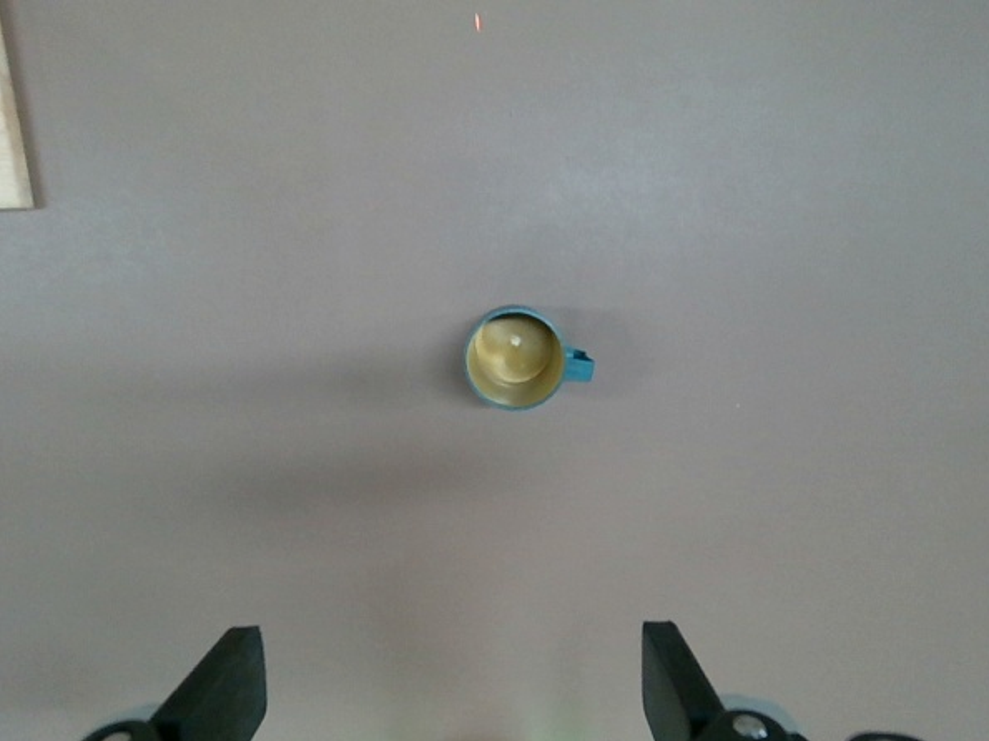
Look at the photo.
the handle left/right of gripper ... right
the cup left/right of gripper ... right
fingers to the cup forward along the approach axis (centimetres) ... 44.6
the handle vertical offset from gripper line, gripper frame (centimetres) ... 4.4 up
